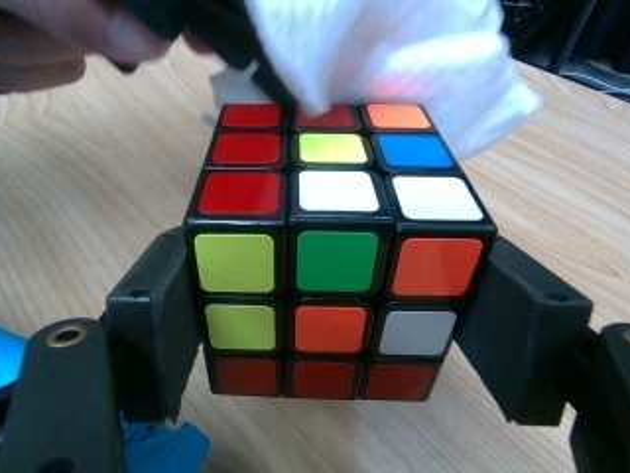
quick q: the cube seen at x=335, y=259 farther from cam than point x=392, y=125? no
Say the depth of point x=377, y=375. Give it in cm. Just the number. 9.4
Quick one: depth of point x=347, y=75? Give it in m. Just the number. 0.106
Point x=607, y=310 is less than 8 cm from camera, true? no
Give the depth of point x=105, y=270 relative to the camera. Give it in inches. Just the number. 7.6
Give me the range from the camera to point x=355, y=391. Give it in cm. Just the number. 9.7
